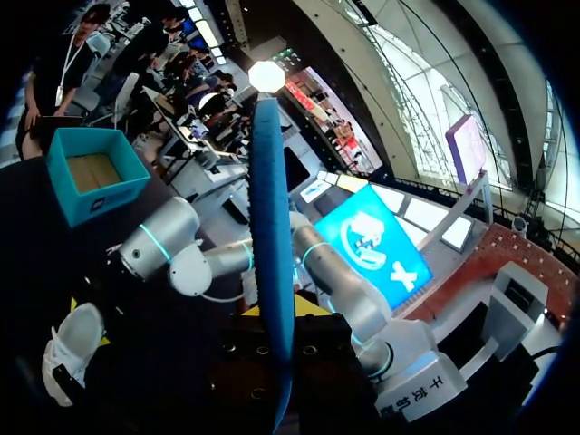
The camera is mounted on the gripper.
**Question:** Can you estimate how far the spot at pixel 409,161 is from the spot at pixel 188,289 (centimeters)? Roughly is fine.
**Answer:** 618 centimeters

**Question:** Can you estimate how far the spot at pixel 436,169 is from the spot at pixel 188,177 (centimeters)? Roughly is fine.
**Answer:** 564 centimeters

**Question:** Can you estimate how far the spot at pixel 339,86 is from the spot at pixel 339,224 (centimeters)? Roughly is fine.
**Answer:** 542 centimeters

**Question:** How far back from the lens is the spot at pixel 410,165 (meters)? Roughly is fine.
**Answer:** 4.82 meters

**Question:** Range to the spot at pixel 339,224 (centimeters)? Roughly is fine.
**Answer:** 160 centimeters

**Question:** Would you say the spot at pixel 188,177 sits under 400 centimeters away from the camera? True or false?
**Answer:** true

